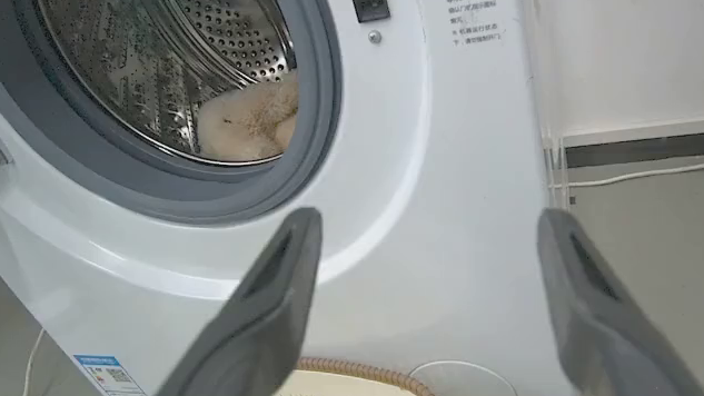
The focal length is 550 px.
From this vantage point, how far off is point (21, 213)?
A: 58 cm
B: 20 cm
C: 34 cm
A
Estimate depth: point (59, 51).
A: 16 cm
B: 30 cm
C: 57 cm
C
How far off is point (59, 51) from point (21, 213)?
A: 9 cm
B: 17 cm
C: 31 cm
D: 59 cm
B
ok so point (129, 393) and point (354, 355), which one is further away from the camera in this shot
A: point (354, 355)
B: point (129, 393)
B
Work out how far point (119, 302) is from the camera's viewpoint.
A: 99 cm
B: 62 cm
B
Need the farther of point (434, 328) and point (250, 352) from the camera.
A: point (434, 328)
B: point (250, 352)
A
